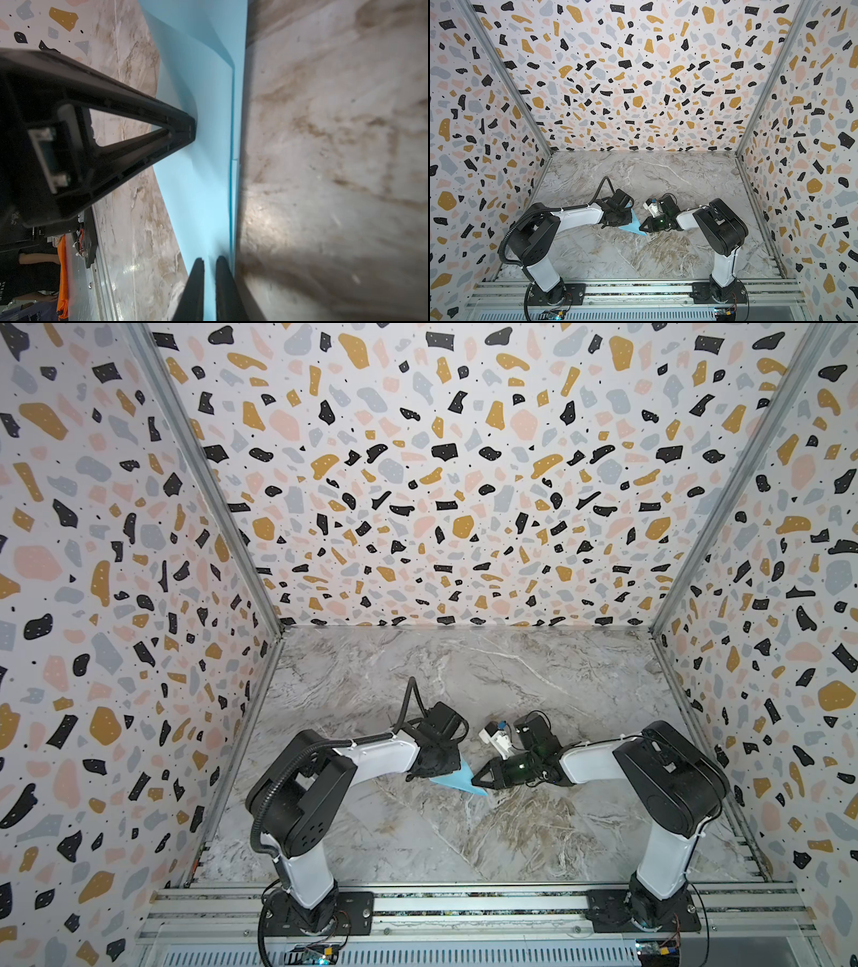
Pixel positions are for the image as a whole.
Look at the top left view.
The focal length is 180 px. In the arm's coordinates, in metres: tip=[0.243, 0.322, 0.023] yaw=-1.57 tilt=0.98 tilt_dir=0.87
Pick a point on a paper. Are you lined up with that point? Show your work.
Paper: at (207, 184)
Going straight down, the gripper lands at: (219, 262)
Offset right in the picture ≈ -0.008 m
Offset up in the picture ≈ 0.040 m
Picture right, in the arm's axes = (cos(yaw), sin(yaw)) = (cos(-1.57), sin(-1.57)) = (0.001, -1.000)
Picture up, in the arm's axes = (-sin(yaw), cos(yaw)) = (1.000, 0.001)
Move = offset right × picture right + offset up × picture up = -0.008 × (0.001, -1.000) + 0.040 × (1.000, 0.001) = (0.040, 0.008) m
Target = tip + move = (0.243, 0.322) + (0.040, 0.008) = (0.283, 0.330) m
Length of the move = √(0.040² + 0.008²) = 0.041 m
Lined up (within 0.02 m)? 0.041 ≥ 0.02, so no
